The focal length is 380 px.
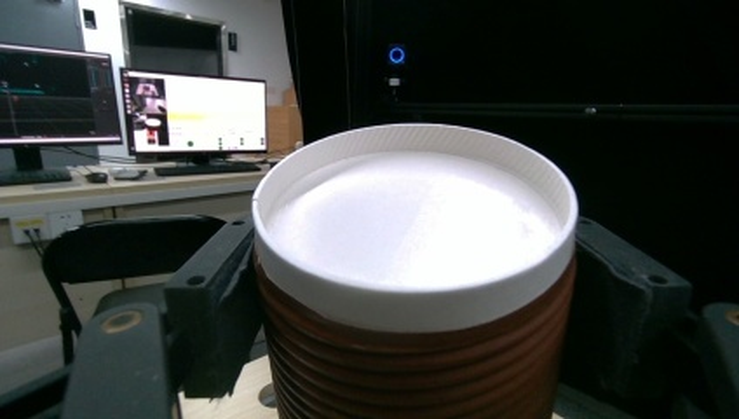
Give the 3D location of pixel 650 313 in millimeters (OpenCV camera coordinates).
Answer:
(49, 18, 66)

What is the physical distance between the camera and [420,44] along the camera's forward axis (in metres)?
1.37

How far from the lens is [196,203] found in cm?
152.1

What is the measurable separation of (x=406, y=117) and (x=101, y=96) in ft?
4.21

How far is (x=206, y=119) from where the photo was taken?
1801mm

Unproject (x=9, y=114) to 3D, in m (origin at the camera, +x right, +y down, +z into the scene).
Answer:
(-1.321, -0.350, 1.380)

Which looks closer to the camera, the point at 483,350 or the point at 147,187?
the point at 483,350

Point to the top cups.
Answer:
(419, 262)

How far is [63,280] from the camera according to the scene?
2.959 ft

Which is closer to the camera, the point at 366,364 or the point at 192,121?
the point at 366,364

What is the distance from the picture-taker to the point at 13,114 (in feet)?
4.55

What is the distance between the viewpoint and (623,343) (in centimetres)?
7.1

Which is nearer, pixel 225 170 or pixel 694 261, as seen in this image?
pixel 694 261

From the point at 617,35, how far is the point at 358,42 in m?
0.89

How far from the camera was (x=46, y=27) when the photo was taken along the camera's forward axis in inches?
140.54

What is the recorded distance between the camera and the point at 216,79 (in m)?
1.79

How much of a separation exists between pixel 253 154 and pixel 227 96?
323 millimetres

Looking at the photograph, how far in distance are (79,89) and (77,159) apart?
28.8 centimetres
